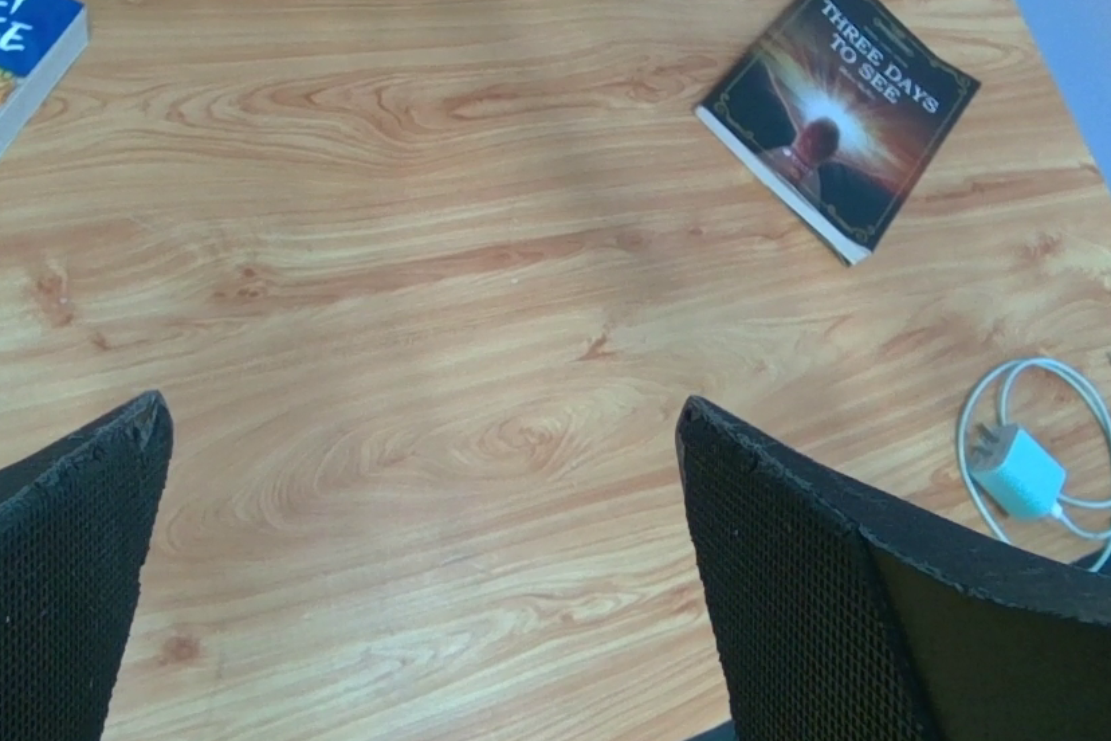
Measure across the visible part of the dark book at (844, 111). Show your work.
Real size ≈ 14.8 cm
Opposite edges: (759, 34), (918, 179)
Size in the image = √((918 - 759)² + (179 - 34)²) = 215 px
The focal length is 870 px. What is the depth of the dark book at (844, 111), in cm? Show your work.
Distance from the camera = focal length × real size / size in the image = 870 × 14.8 / 215 = 59.9 cm
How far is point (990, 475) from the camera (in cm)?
53.4
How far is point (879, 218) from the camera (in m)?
0.57
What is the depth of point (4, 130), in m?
0.41
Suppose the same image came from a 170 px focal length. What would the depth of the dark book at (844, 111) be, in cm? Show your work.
Distance from the camera = focal length × real size / size in the image = 170 × 14.8 / 215 = 11.7 cm
